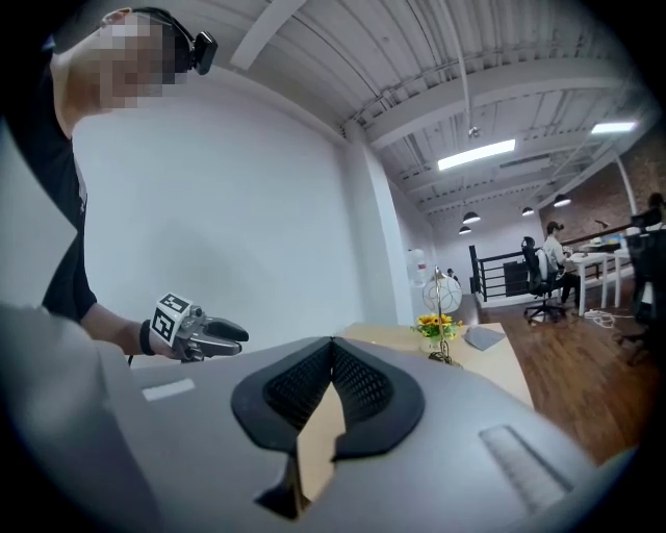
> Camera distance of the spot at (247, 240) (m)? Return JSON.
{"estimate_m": 0.72}
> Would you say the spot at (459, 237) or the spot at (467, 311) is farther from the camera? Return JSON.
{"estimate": "spot at (459, 237)"}
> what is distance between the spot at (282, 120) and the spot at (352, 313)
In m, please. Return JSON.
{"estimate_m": 1.70}
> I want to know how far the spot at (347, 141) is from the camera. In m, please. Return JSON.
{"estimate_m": 1.47}
